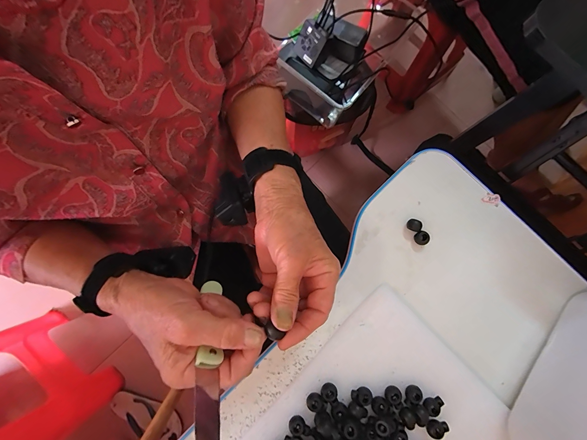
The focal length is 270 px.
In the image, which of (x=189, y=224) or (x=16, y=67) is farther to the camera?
(x=189, y=224)

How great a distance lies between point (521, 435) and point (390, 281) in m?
0.203

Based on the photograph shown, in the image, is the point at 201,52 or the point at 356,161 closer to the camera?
the point at 201,52

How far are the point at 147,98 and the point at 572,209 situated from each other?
3.861 feet

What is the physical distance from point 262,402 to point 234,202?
0.751ft

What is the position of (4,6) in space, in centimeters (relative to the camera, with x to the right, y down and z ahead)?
(-13.0, -9.6, 12.4)

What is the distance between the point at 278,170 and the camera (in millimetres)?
288

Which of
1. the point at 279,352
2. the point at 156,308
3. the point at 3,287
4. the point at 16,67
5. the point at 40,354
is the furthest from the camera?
the point at 3,287

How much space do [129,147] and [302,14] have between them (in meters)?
0.731

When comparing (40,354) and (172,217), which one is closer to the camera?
(172,217)

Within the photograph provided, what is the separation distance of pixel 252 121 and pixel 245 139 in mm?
22

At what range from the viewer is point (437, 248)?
1.143 feet

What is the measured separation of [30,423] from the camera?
2.226 feet

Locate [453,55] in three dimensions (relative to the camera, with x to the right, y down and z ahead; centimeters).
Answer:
(60.0, -62.0, 102.7)

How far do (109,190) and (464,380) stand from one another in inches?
17.40

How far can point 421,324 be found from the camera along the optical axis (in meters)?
0.328

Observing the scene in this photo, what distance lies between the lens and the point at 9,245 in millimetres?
278

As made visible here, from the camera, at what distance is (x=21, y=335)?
2.556 ft

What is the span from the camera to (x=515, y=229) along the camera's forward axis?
0.353 m

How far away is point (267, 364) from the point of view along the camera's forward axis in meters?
0.320

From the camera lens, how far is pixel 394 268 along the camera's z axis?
1.117 ft

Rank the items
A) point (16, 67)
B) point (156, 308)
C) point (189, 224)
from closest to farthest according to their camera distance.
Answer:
point (16, 67) → point (156, 308) → point (189, 224)

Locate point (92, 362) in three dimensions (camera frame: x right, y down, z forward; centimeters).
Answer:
(-62.2, 44.1, 85.4)
